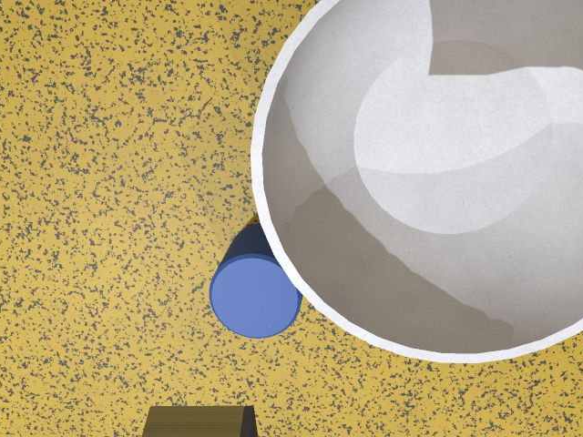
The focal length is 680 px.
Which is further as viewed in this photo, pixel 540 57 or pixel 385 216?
pixel 385 216

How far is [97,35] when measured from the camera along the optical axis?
0.680ft

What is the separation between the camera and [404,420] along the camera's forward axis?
0.238 meters

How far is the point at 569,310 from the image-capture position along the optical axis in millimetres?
183

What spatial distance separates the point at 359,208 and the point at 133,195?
0.074 meters

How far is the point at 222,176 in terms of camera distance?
0.217 meters

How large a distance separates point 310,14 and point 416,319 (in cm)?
9.1

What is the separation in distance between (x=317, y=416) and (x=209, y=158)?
0.100 meters

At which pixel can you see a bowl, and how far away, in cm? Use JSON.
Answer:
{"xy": [473, 167], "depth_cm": 20.3}

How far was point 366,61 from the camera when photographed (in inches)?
7.58

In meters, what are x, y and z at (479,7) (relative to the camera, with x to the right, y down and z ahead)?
(0.051, -0.057, 0.182)

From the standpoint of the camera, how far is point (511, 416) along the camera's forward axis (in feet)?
0.766

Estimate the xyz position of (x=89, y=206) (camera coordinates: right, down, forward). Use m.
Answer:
(-0.066, -0.004, 0.225)

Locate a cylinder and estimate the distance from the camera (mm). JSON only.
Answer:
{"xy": [253, 288], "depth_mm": 195}

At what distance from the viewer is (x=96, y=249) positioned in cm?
23.0

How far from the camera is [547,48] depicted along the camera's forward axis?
0.185 m

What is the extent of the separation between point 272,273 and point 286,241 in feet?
0.045
